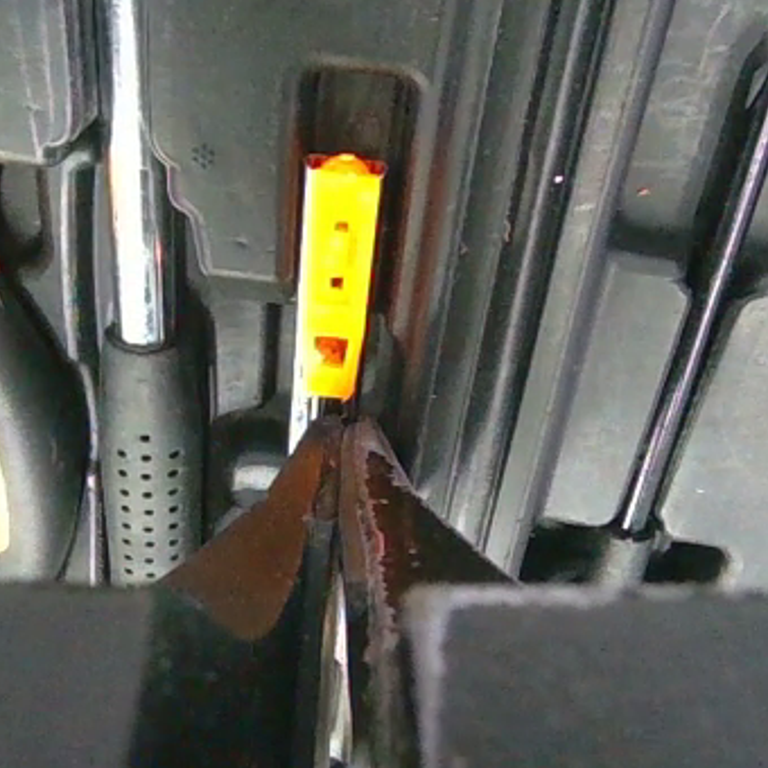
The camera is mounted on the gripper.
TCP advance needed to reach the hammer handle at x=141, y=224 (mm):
17
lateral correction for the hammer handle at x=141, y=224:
left
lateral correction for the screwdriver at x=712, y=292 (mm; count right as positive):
53
